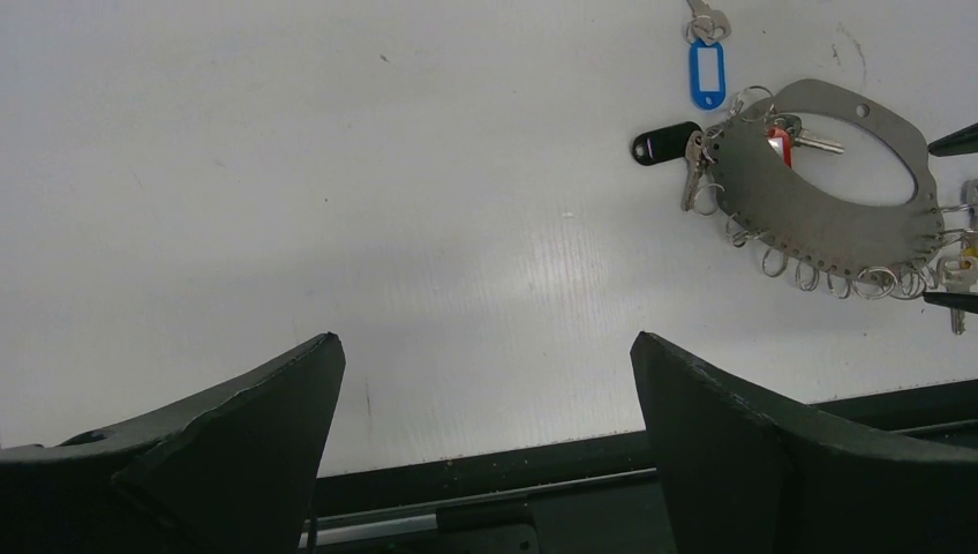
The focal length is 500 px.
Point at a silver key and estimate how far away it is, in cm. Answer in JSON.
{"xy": [694, 144], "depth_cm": 33.1}
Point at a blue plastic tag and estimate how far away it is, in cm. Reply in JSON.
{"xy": [707, 72], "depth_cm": 33.3}
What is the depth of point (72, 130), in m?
0.34
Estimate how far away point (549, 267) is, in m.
0.34
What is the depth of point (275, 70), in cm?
33.5
